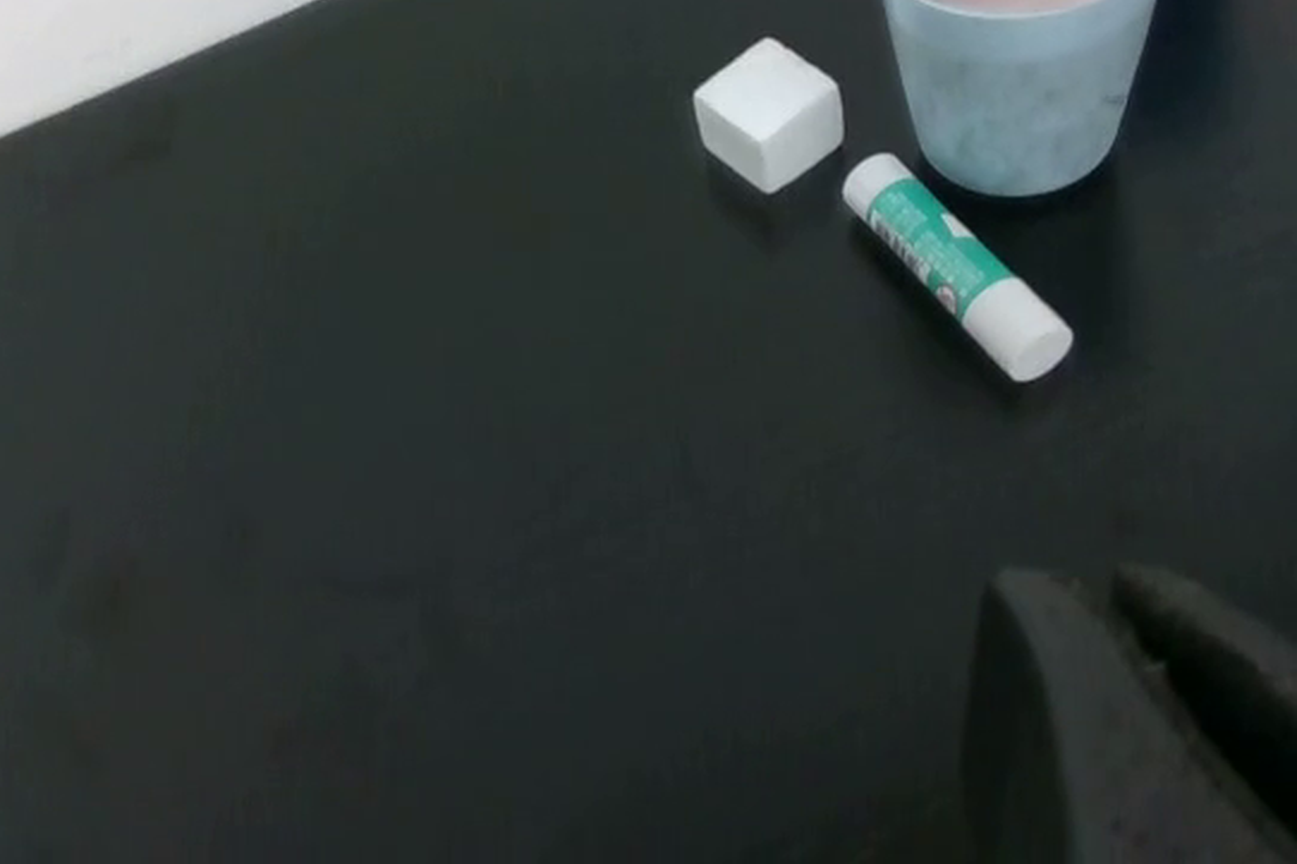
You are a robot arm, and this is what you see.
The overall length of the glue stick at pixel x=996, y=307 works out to 3 inches.
